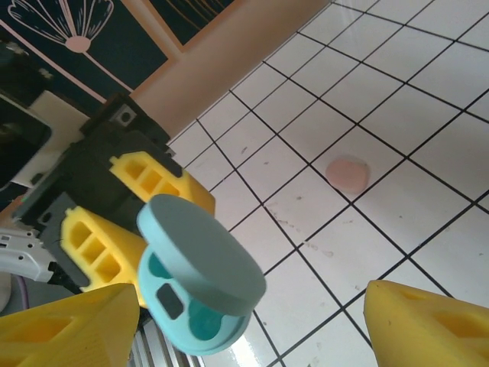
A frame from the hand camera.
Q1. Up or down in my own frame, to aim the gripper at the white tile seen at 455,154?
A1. down

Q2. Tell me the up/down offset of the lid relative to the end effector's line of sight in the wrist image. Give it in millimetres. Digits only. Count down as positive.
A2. -6

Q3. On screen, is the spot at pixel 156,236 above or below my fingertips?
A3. above

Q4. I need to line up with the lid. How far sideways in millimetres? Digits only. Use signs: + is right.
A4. -20

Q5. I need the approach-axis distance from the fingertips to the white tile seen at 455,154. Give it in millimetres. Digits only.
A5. 301

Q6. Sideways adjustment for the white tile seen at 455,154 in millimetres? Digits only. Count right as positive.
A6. +273

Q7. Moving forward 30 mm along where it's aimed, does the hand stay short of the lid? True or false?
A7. false

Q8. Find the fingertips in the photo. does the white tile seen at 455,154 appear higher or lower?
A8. higher

